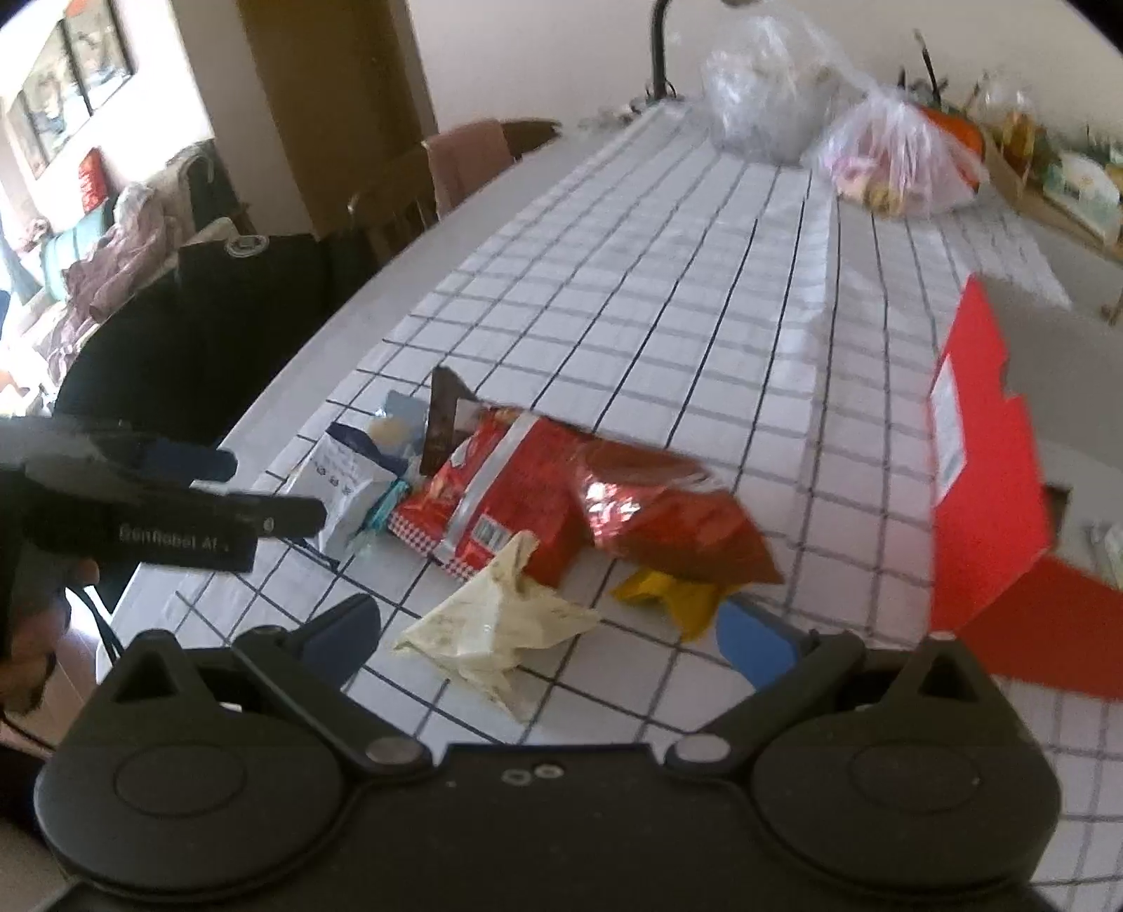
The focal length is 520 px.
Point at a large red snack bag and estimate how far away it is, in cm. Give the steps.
Location: (504, 483)
Opposite edges: (458, 575), (557, 423)
Apparent size = sqrt((557 - 458)**2 + (575 - 423)**2) = 181 px
Actual size ~ 9.6 cm
Distance = focal length * actual size / apparent size = 520 * 9.6 / 181 = 27.6 cm
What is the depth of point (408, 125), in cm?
217.9
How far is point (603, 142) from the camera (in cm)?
71.9
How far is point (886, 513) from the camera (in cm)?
25.7
